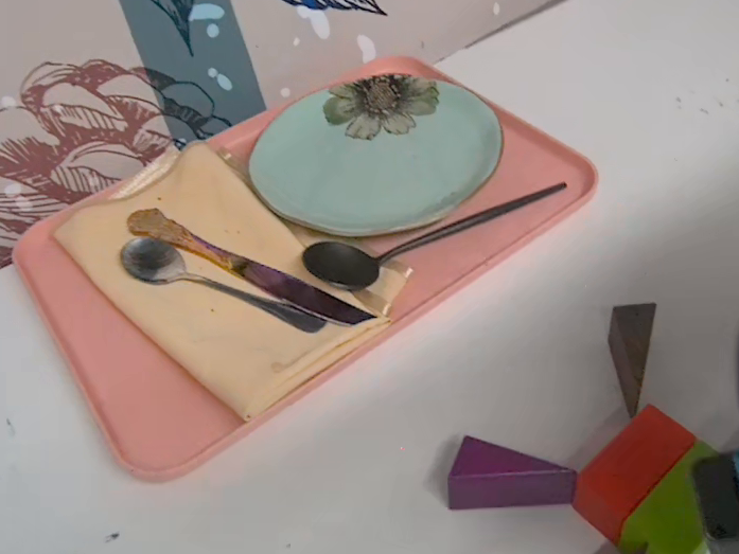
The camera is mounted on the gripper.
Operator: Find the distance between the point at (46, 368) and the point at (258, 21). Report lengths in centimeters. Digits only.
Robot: 31.3
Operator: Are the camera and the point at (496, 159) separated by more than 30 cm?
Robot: Yes
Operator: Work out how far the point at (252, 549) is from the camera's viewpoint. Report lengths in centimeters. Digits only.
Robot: 37.4
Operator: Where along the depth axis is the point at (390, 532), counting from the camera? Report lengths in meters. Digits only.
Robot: 0.369
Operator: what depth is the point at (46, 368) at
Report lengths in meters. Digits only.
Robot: 0.481
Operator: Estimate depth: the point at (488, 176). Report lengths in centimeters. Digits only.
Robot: 52.4
